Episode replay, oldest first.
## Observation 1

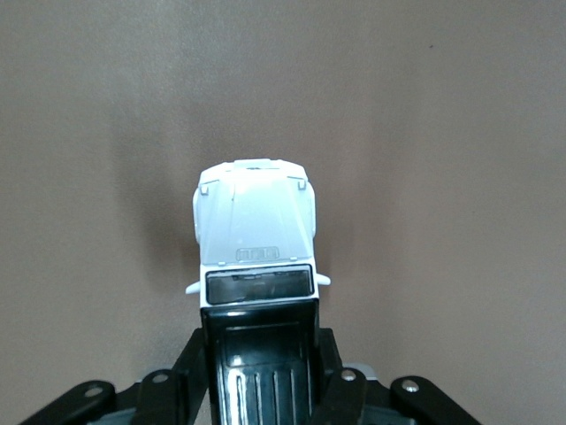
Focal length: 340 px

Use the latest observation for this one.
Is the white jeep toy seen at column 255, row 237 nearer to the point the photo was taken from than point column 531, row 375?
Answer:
Yes.
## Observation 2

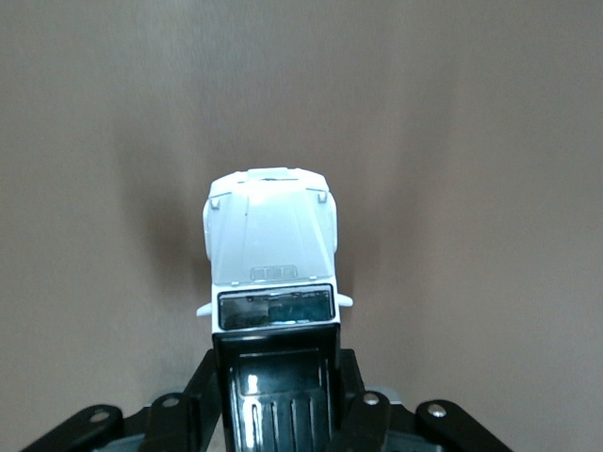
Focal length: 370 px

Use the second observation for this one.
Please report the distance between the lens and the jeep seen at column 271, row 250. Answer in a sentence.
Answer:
Along the camera's viewing axis, the jeep seen at column 271, row 250 is 13.3 centimetres out.
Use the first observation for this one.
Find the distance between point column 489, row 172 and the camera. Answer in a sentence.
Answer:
The camera is separated from point column 489, row 172 by 18.4 centimetres.
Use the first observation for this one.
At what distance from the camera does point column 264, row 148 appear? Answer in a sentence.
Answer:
Point column 264, row 148 has a depth from the camera of 16.5 centimetres.
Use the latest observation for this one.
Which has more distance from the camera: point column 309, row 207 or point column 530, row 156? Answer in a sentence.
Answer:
Of point column 530, row 156 and point column 309, row 207, the one sitting further away is point column 530, row 156.
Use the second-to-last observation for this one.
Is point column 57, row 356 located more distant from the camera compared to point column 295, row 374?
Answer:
Yes.
